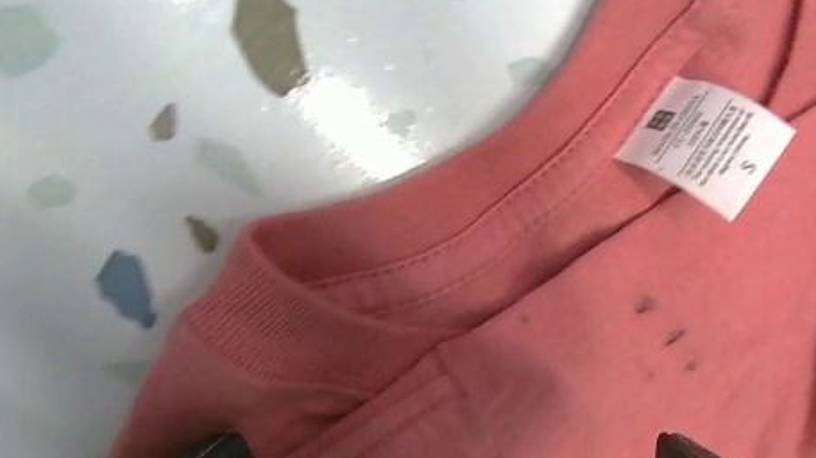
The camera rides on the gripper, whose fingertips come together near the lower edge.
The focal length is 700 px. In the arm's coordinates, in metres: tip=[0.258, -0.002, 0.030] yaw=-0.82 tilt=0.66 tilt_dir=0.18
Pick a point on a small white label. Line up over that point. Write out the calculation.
Small white label: pixel (704, 138)
Where the gripper would land: (428, 423)
Error right in the image ≈ 0.064 m
Error up in the image ≈ 0.064 m
Image right, in the arm's axes = (cos(yaw), sin(yaw)) = (cos(-0.82), sin(-0.82)) = (0.682, -0.731)
Image up, in the arm's axes = (-sin(yaw), cos(yaw)) = (0.731, 0.682)
Move = error right × image right + error up × image up = 0.064 × (0.682, -0.731) + 0.064 × (0.731, 0.682) = (0.090, -0.003) m
Target = tip + move = (0.258, -0.002) + (0.090, -0.003) = (0.348, -0.005) m
Distance to move = √(0.090² + (-0.003)²) = 0.090 m
Lined up already (within 0.02 m)? 0.090 ≥ 0.02, so no
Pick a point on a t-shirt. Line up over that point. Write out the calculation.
T-shirt: pixel (450, 358)
Where the gripper would land: (428, 423)
Error right in the image ≈ 0.006 m
Error up in the image ≈ 0.015 m
Image right, in the arm's axes = (cos(yaw), sin(yaw)) = (cos(-0.82), sin(-0.82)) = (0.682, -0.731)
Image up, in the arm's axes = (-sin(yaw), cos(yaw)) = (0.731, 0.682)
Move = error right × image right + error up × image up = 0.006 × (0.682, -0.731) + 0.015 × (0.731, 0.682) = (0.015, 0.006) m
Target = tip + move = (0.258, -0.002) + (0.015, 0.006) = (0.273, 0.004) m
Distance to move = √(0.015² + 0.006²) = 0.016 m
Lined up already (within 0.02 m)? 0.016 < 0.02, so yes
